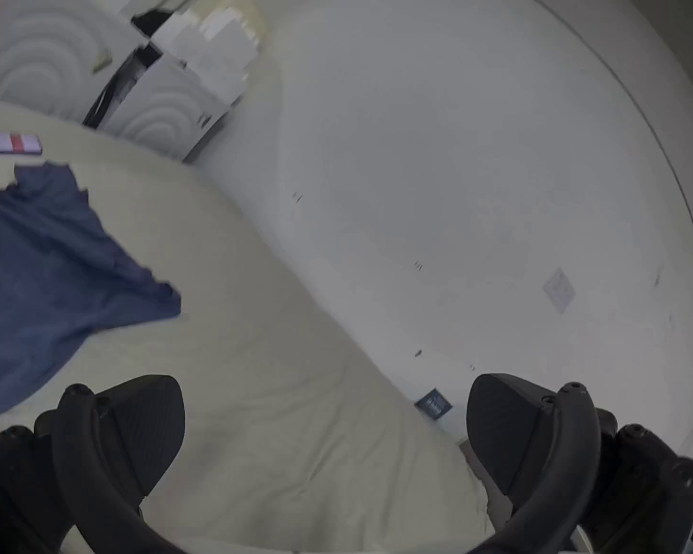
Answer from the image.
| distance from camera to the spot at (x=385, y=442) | 29 inches |
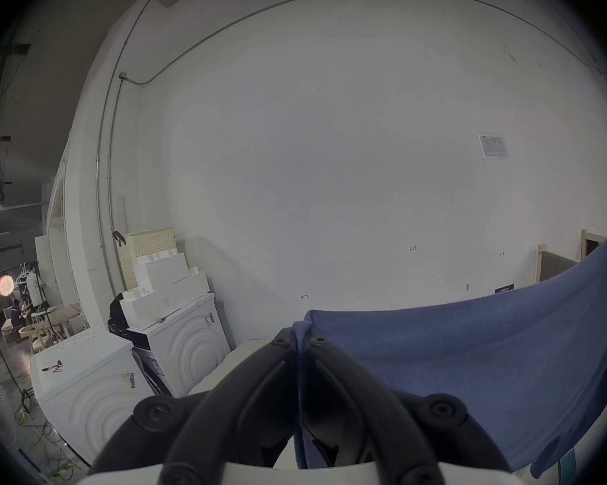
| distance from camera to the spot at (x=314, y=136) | 41 inches |
